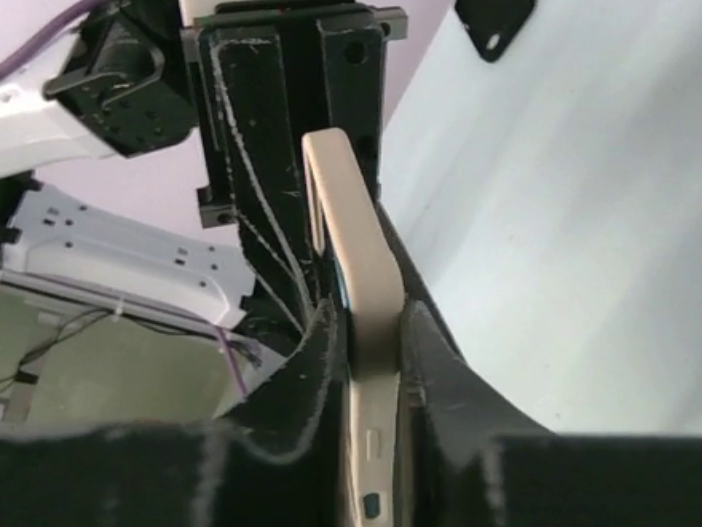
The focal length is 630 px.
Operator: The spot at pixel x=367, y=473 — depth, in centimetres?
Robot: 18.2
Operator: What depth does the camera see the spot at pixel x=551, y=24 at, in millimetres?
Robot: 529
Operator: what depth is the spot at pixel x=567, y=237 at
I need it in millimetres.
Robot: 430
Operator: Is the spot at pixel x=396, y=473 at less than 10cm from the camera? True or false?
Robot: False.
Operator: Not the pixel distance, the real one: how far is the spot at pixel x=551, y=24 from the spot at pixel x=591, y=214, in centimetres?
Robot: 21.0
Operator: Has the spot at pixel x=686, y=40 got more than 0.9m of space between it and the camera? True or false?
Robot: False.
